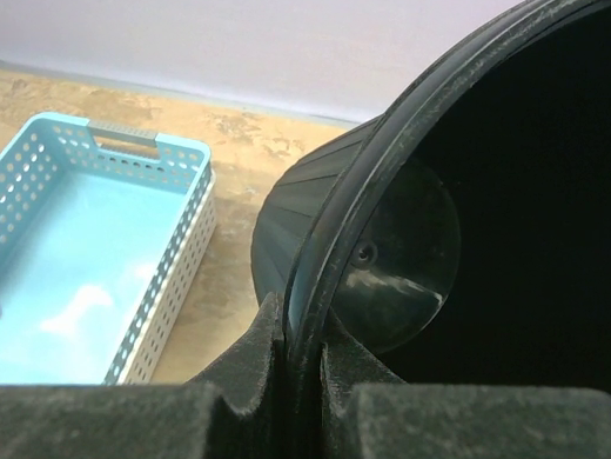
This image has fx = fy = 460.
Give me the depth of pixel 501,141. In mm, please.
About 196 mm.
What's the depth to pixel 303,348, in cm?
About 9.4 cm.
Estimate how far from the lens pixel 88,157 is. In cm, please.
About 56.7 cm.
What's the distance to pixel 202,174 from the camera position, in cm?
About 47.6 cm.
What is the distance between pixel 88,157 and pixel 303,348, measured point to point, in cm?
About 55.5 cm.
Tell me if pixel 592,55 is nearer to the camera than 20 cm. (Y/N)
Y.
